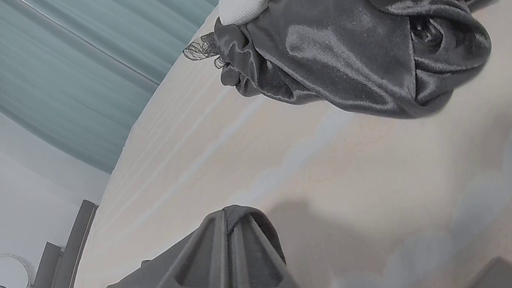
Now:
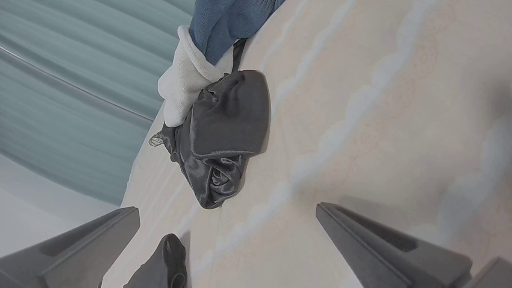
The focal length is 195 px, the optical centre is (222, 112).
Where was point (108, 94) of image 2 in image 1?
[115, 50]
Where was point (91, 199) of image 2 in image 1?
[81, 163]
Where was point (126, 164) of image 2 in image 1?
[123, 130]
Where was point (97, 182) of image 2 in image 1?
[90, 146]
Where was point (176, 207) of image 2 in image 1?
[229, 160]
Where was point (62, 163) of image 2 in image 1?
[56, 122]
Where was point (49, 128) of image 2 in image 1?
[47, 82]
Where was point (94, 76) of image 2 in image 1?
[102, 28]
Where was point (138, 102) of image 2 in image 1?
[146, 62]
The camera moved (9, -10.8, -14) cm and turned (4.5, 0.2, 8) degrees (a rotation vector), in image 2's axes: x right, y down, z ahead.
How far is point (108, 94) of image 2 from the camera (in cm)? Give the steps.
Match in image 1: (115, 50)
Lens distortion: too large to triangulate
Depth: about 160.3 cm
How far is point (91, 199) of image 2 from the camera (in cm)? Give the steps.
Match in image 1: (81, 163)
Lens distortion: too large to triangulate
Depth: about 224.0 cm
